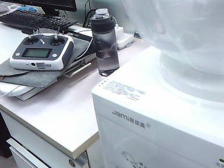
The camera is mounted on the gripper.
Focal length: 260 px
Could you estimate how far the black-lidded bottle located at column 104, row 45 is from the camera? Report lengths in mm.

Close to 790 millimetres.

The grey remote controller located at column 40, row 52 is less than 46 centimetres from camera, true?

No.

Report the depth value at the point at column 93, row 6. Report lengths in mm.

1167 millimetres or so.

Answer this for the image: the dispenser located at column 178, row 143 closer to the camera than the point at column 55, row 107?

Yes.

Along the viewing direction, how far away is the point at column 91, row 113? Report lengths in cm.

Roughly 68.6 centimetres from the viewpoint.

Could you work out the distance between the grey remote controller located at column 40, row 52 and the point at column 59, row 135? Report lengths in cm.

Somewhere around 28.3 centimetres.

